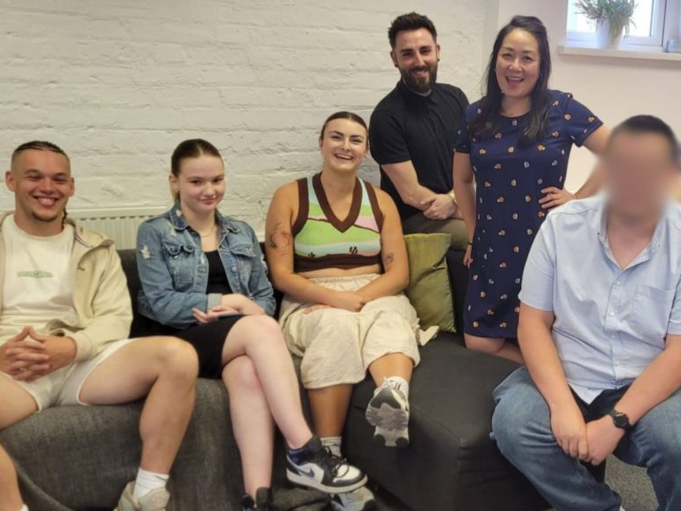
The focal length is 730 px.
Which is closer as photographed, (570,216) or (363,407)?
(570,216)

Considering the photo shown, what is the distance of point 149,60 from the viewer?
8.63 feet

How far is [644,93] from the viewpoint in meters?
3.77

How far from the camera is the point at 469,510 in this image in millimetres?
1797

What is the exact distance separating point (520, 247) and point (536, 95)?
1.45ft

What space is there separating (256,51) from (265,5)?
18 cm

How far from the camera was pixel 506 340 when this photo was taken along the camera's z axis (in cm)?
232

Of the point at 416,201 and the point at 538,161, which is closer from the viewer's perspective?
the point at 538,161

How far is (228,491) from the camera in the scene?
6.59 feet

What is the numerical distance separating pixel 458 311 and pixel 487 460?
0.84 m

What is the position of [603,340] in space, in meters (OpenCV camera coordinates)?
(0.60, 0.19, 1.70)

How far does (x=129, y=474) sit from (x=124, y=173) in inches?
47.2

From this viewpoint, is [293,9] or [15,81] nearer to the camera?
[15,81]

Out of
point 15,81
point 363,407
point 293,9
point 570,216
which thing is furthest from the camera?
point 293,9

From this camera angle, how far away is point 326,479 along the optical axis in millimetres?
1869

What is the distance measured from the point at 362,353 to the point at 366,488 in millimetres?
369

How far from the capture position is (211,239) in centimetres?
228

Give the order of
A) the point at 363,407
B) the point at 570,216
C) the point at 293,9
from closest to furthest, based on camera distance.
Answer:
1. the point at 570,216
2. the point at 363,407
3. the point at 293,9

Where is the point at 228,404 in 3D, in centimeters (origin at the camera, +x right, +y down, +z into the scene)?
(-31, 41, 199)

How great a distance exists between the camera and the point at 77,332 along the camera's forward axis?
6.26 ft

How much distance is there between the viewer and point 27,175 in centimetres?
195

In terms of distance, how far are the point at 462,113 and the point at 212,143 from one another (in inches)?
38.5

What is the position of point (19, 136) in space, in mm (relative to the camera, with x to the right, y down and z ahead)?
(-1105, -411, 2467)
